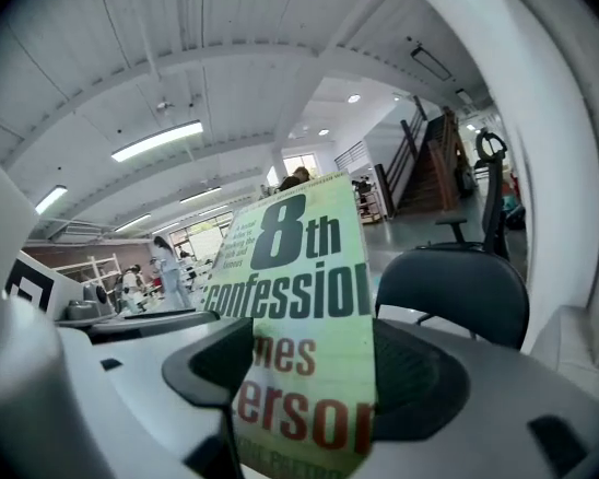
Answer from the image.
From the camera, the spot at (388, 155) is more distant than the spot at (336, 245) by 3.31 meters.
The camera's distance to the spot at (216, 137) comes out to 2.51 meters.
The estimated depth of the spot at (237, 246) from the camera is 0.16 meters.
